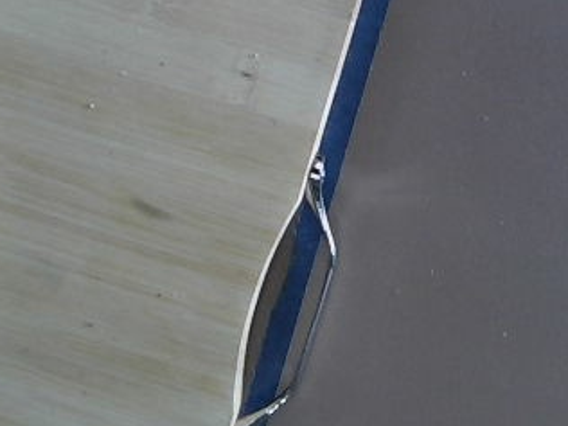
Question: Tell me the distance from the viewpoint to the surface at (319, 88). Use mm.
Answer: 291 millimeters

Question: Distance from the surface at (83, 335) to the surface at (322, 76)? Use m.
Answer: 0.129 meters

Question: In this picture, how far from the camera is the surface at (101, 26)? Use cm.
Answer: 29.6 centimeters

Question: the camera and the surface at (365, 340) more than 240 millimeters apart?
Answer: yes

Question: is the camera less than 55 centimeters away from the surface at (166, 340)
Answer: yes

